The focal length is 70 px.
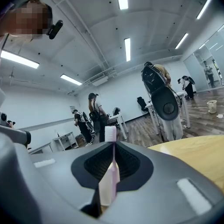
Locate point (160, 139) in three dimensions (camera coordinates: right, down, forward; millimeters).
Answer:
(1032, 602, 1183)

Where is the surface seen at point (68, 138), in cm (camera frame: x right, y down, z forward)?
(-209.5, 129.3, 276.7)

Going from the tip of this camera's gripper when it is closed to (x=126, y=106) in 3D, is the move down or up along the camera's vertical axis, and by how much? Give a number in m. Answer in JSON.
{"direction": "up", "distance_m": 0.392}

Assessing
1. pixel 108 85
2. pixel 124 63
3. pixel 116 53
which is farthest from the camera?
pixel 108 85

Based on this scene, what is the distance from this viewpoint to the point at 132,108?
367.2 cm

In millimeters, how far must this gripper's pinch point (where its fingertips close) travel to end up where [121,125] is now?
1797

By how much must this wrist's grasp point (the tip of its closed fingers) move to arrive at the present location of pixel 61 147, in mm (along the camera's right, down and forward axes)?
(-2210, 1473, 2187)

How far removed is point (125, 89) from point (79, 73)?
2660 mm

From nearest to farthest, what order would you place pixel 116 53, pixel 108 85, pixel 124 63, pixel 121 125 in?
pixel 121 125 → pixel 116 53 → pixel 124 63 → pixel 108 85

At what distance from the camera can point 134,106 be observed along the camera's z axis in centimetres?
363.8

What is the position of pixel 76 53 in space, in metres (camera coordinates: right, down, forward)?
(-1.354, -2.181, 1.837)

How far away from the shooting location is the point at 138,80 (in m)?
3.43

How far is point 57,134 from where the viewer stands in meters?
2.38

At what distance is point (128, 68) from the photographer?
3.15 meters

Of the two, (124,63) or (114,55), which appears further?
(124,63)

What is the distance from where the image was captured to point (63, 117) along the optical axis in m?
3.16

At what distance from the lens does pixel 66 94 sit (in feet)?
12.20

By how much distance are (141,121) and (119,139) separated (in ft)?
4.79

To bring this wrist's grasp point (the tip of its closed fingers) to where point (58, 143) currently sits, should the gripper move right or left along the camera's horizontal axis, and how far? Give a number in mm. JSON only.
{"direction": "left", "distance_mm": 2281}

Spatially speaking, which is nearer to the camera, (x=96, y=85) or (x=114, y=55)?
(x=114, y=55)

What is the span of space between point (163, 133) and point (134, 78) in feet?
10.82

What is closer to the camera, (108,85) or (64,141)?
(64,141)

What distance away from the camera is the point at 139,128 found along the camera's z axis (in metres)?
2.19

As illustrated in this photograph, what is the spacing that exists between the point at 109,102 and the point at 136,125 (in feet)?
6.81

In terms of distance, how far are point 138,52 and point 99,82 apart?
2787 mm

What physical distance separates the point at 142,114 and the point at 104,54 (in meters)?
3.60

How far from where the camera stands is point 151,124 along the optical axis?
2091mm
